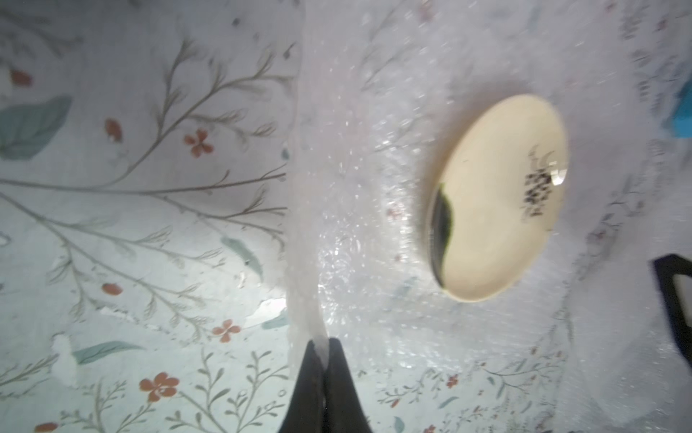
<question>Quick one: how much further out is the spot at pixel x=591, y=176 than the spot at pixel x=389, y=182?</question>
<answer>8.0 cm.</answer>
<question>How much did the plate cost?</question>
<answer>Can't tell from the photo.</answer>
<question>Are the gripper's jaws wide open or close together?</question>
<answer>The jaws are close together.</answer>
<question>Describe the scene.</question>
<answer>A cream oval-looking plate with a dark pattern near one edge rests on a translucent, whitish sheet of wrap. Beneath it is a pale surface printed with branches, leaves and small reddish flowers. Dark gripper tips reach in from the bottom, and parts of blue and black objects show at the right edge.</answer>
